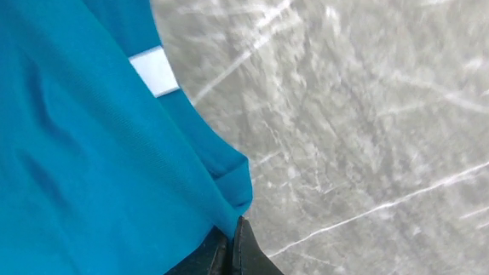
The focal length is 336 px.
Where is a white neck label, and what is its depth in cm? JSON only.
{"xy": [153, 72], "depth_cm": 20.6}
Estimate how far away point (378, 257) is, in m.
0.29
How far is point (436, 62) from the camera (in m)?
0.26
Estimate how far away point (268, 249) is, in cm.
26.4
